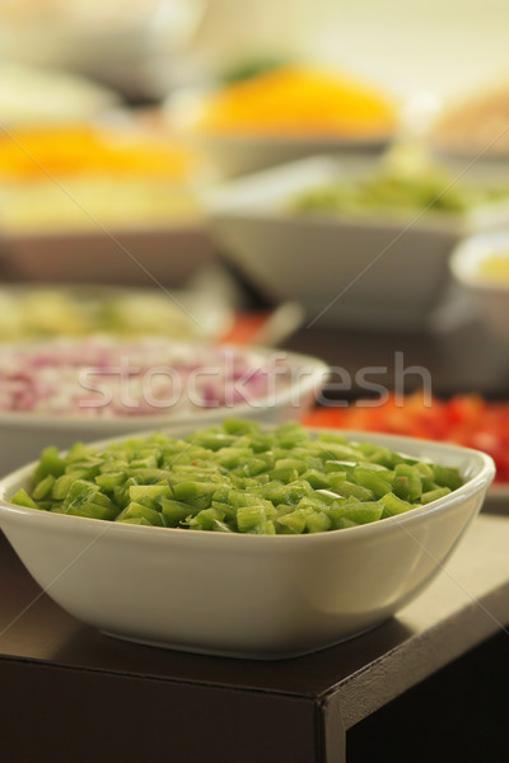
1. Find the depth of the blurred white bowl located at [257, 145]. Answer in metres. Digits only.
1.68
